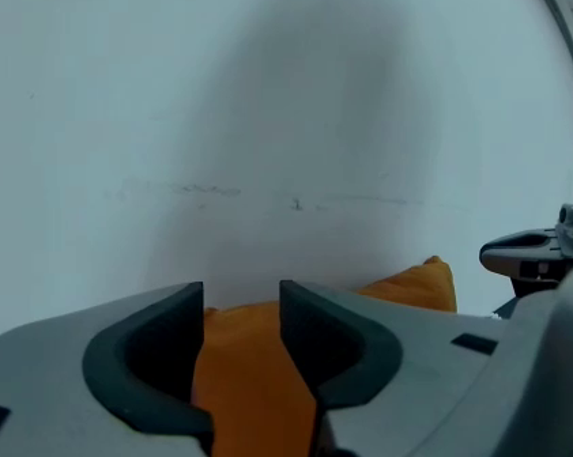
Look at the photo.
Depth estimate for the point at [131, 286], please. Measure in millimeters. 218 mm
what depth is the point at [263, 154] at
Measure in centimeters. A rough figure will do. 21 cm
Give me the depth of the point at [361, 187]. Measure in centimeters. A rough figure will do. 26 cm
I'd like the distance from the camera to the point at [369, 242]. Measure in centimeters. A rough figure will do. 29 cm
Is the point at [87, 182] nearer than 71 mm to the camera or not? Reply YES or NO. NO
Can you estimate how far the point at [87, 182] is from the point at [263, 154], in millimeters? 210 mm
